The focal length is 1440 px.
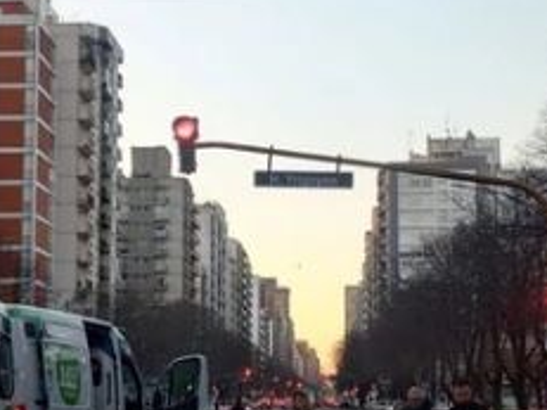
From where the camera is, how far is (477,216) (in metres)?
57.9

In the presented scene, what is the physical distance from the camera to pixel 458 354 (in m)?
75.4

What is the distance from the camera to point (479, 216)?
56353 millimetres

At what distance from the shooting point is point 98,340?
69.1 feet

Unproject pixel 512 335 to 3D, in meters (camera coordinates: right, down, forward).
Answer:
(9.60, 5.22, 57.22)

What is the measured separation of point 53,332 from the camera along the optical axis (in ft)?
62.6

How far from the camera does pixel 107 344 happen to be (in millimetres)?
21220

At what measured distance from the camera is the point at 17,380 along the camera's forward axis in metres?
17.8

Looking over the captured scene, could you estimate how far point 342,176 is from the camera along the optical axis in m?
23.3

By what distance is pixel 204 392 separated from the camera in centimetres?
2168
